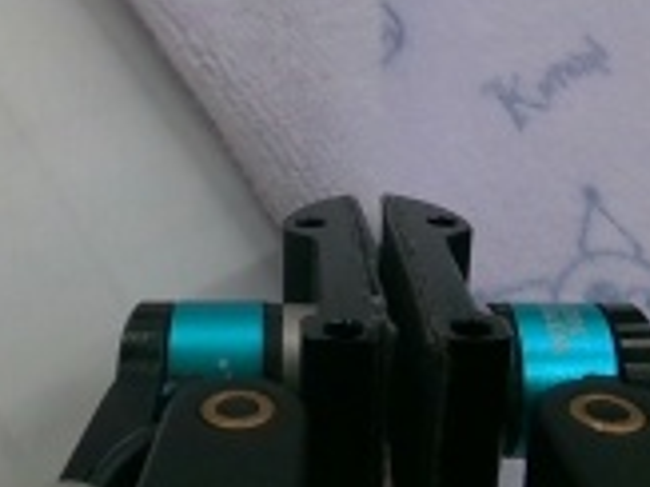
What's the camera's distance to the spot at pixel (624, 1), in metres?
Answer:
About 0.168 metres
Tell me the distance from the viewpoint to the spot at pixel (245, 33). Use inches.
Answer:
About 5.0 inches
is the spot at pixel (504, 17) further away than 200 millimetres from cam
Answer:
Nope
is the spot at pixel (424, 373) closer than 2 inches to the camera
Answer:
Nope
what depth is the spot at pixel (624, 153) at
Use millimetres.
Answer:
About 139 millimetres
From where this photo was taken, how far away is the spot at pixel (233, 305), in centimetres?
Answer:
About 8.3 centimetres
